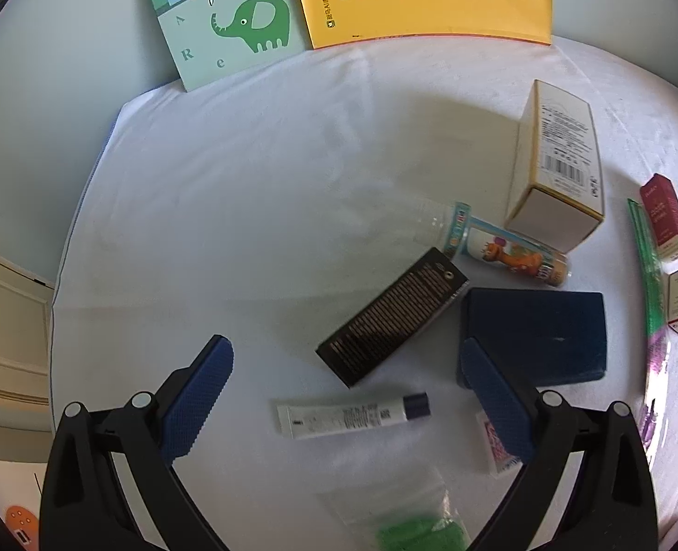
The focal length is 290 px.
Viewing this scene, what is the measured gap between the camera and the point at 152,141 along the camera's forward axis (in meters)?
0.242

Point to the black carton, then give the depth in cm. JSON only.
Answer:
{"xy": [391, 317], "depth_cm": 12.2}

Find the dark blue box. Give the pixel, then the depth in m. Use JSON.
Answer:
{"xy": [539, 334], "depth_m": 0.112}

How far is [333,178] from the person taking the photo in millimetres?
183

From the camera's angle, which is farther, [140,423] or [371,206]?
[371,206]

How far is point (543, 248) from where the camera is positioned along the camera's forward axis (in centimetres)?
12.7

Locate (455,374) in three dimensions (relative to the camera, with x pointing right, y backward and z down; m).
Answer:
(0.059, -0.130, 0.050)

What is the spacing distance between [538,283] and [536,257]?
0.070 feet

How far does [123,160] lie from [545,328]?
419 mm

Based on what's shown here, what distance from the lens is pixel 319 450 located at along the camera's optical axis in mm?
132

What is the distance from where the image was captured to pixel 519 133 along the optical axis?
0.169 meters

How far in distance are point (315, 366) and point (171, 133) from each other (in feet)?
0.884

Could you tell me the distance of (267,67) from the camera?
24.6 cm

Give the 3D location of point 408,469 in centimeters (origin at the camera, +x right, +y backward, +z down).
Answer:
(3.5, -12.0, 10.0)

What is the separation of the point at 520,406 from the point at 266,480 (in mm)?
141

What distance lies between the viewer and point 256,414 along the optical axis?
0.144 meters

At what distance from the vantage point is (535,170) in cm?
11.0

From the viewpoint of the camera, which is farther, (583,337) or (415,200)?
(415,200)

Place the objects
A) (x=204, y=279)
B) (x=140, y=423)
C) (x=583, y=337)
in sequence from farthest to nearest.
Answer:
1. (x=204, y=279)
2. (x=583, y=337)
3. (x=140, y=423)

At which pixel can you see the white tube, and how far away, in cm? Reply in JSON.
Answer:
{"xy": [352, 415], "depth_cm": 12.9}
